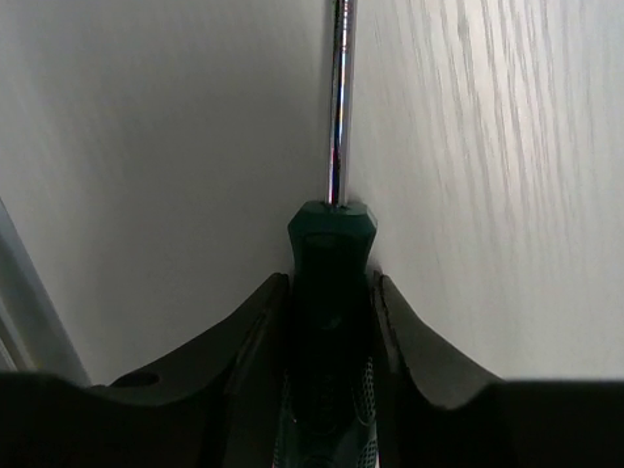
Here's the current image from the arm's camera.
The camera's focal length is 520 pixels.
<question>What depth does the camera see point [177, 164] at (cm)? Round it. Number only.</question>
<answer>14</answer>
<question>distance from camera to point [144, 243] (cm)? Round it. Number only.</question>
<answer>15</answer>
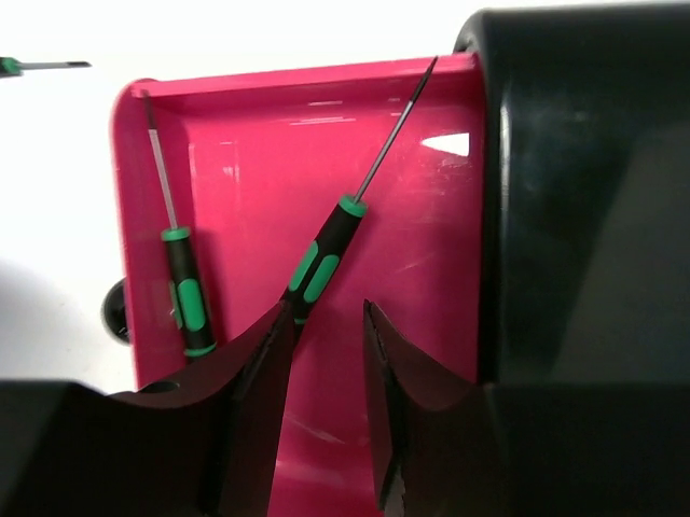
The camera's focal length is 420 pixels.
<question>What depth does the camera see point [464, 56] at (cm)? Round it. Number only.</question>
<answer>12</answer>
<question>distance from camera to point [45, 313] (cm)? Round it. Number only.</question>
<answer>31</answer>
